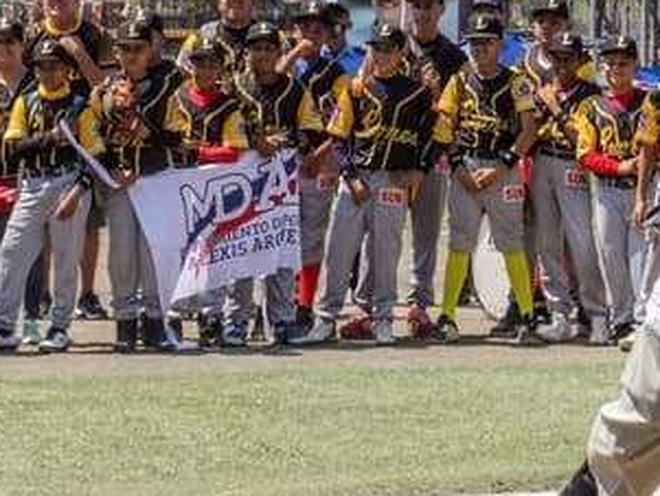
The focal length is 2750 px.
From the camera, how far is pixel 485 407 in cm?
1436

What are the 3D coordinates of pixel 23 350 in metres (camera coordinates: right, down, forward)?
(-1.87, 0.62, 16.81)

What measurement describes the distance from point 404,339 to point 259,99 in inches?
71.0

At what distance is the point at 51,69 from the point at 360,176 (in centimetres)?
226

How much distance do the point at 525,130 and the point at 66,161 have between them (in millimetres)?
3001

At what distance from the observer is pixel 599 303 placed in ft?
58.1

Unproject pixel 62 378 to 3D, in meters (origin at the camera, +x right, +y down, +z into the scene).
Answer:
(-1.49, 0.73, 15.34)

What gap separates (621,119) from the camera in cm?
1696

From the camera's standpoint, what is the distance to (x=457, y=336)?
17892 mm

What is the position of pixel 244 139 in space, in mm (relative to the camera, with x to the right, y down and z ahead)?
(-543, -689, 17532)

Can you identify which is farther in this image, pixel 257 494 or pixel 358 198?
pixel 358 198

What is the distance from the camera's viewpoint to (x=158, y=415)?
546 inches

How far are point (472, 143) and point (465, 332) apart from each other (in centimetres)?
143

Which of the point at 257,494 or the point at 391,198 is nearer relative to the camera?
the point at 257,494

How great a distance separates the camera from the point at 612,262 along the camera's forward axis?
1729cm

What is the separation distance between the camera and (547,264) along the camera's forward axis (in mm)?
17918

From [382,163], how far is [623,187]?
5.37 ft

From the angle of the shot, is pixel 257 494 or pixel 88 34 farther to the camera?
pixel 88 34

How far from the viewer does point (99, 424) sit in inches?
532

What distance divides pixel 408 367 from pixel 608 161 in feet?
6.23

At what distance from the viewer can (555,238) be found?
1784cm
